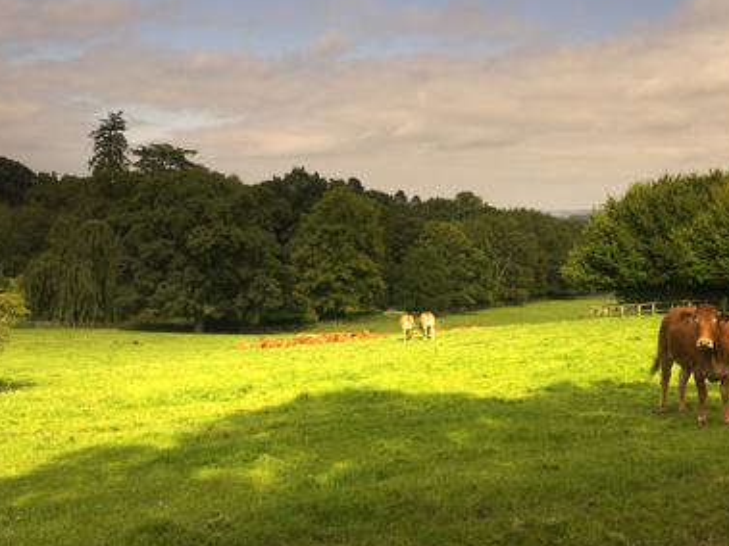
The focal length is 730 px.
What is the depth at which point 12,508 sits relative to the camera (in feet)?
32.1

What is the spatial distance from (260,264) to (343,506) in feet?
172

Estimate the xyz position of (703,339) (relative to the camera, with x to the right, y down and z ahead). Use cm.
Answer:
(580, 113, 1246)

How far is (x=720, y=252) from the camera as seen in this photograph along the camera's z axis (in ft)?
153

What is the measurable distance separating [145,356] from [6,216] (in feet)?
109

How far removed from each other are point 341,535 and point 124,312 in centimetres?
5043

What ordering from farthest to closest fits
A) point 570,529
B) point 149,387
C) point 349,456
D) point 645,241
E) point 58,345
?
point 645,241
point 58,345
point 149,387
point 349,456
point 570,529

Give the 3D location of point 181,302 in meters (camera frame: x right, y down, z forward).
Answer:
(-13.59, 2.16, 55.32)

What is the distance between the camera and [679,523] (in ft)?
28.5

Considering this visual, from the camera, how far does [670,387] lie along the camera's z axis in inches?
665

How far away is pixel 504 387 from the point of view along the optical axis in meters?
18.5

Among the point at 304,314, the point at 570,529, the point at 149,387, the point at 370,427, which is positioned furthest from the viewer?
the point at 304,314

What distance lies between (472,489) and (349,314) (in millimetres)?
64205

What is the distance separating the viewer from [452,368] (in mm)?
22721

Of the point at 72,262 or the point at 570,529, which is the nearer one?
the point at 570,529

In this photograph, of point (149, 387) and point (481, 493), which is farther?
point (149, 387)

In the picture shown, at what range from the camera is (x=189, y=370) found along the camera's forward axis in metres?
26.3

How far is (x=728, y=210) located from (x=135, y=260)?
4205 centimetres

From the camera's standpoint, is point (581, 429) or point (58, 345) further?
point (58, 345)

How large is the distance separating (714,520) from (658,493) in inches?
28.3

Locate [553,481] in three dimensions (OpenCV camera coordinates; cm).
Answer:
(249, 273, 978)

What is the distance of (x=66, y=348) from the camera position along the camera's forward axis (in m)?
39.6

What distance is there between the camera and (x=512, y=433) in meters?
12.9
